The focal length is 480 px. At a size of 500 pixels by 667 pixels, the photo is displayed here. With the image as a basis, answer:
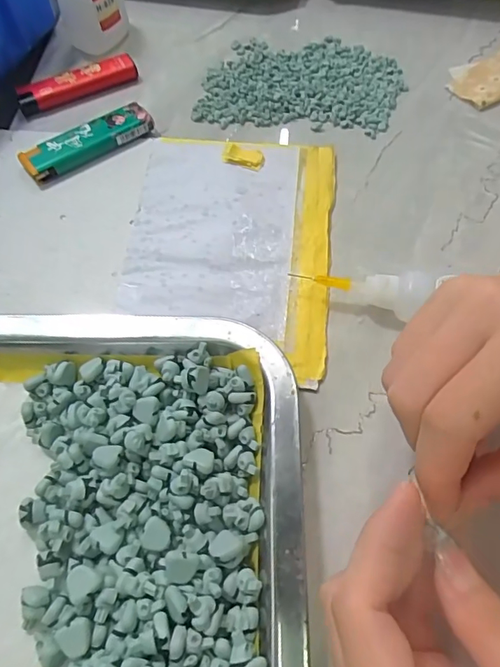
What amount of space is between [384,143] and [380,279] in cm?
11.3

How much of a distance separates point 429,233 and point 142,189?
166 millimetres

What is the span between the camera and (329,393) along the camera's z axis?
228mm

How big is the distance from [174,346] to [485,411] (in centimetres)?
13.5

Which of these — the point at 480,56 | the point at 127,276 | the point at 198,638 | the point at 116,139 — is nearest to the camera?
the point at 198,638

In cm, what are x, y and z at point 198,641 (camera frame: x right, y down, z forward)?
(-1.7, 10.5, 16.5)

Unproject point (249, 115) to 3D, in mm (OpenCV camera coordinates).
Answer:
(-1, -139, 309)

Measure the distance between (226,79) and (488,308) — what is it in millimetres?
253

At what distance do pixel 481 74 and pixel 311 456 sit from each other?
28.3cm

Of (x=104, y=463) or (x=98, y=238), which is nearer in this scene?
(x=104, y=463)

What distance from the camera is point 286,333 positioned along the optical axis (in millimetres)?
240

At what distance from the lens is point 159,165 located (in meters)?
0.289

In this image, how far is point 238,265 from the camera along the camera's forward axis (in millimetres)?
258

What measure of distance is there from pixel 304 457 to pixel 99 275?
141 millimetres

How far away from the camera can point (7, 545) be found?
0.649ft

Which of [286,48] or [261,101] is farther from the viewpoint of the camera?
[286,48]

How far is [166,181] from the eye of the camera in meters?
0.282

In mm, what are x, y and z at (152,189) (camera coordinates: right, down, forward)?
(-57, -83, 280)

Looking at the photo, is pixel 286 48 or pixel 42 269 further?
pixel 286 48

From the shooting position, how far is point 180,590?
0.570ft

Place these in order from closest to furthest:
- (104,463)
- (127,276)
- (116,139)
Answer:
(104,463) < (127,276) < (116,139)

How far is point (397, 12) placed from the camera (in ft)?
1.174

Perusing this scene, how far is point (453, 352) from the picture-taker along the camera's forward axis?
15.5 cm
